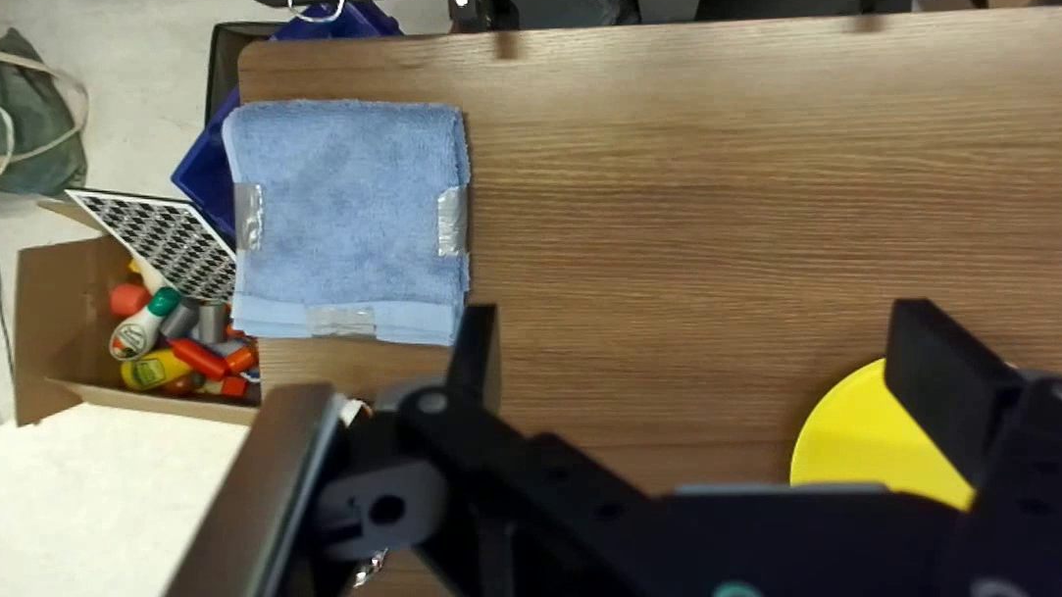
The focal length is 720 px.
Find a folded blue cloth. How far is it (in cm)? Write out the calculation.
Pixel: (347, 215)
Endpoints: (345, 336), (347, 101)
Size in the image = sqrt((347 - 345)^2 + (336 - 101)^2) = 235 px
True size: about 16.5 cm
Distance from the camera = focal length * true size / size in the image = 720 * 16.5 / 235 = 50.6 cm
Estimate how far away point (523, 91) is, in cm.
48.1
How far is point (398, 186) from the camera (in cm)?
47.9
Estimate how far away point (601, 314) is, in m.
0.503
